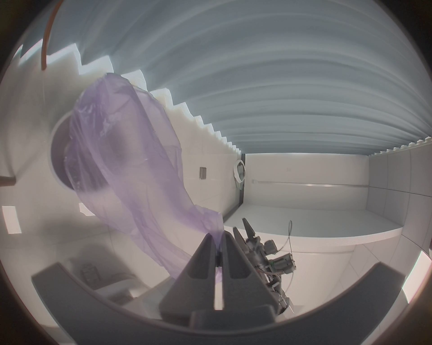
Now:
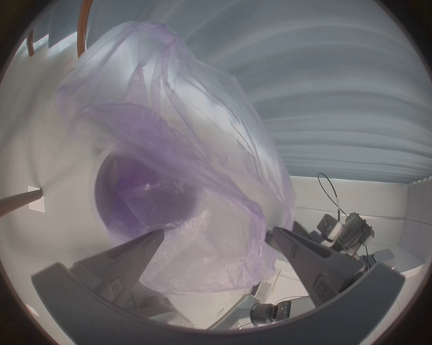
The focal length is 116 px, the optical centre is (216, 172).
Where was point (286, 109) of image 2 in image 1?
[219, 82]
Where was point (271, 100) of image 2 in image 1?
[205, 76]
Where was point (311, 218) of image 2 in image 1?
[273, 190]
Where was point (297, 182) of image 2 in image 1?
[256, 159]
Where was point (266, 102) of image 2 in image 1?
[202, 79]
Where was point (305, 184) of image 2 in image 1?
[264, 159]
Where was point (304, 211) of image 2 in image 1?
[266, 185]
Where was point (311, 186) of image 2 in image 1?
[269, 161]
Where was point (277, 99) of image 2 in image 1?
[210, 75]
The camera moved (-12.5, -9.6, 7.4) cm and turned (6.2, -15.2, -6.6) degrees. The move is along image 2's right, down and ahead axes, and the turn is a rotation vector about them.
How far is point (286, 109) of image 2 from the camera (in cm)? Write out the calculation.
Match in image 1: (219, 82)
Lens distortion: too large to triangulate
Depth by eye: about 45.8 cm
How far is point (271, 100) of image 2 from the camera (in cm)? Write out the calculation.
Match in image 1: (205, 76)
Lens distortion: too large to triangulate
Depth by eye: about 47.7 cm
